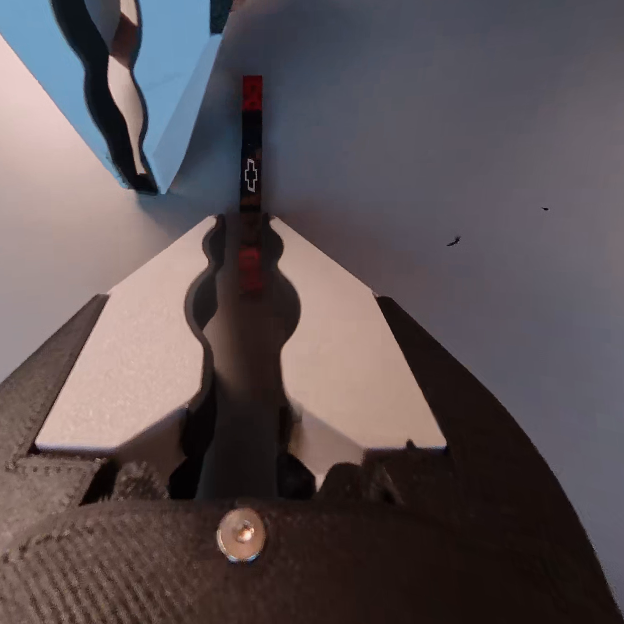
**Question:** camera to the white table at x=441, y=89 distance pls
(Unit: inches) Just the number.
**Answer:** 6.7

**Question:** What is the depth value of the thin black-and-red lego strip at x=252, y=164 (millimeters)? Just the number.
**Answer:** 147

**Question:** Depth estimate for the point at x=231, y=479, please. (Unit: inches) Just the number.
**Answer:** 5.5

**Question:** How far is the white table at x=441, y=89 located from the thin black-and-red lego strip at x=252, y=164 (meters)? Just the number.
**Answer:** 0.088

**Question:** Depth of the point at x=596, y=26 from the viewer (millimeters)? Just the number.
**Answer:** 184

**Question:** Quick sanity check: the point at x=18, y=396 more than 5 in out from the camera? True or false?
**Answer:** false

